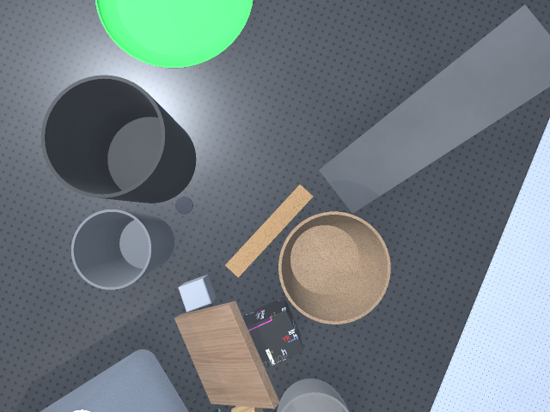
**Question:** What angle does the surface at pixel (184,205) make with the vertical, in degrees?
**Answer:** 90

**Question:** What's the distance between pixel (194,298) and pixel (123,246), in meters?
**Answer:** 0.097

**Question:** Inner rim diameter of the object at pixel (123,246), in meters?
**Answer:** 0.064

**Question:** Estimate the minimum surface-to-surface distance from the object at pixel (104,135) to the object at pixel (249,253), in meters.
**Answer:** 0.089

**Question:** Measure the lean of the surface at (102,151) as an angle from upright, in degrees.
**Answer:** 0

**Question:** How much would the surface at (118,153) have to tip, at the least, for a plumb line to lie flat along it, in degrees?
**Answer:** 90

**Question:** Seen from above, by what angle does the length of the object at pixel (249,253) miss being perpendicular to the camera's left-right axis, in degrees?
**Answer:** 44

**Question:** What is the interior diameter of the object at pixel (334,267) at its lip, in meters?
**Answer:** 0.096

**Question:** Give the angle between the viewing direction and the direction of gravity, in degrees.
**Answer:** 2

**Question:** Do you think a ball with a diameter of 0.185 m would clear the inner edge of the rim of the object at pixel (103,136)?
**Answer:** no

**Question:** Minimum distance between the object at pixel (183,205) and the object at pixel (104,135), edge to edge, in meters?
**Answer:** 0.004

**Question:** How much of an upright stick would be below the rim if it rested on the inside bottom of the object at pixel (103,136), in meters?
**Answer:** 0.096

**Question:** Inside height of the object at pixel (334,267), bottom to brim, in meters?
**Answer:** 0.058

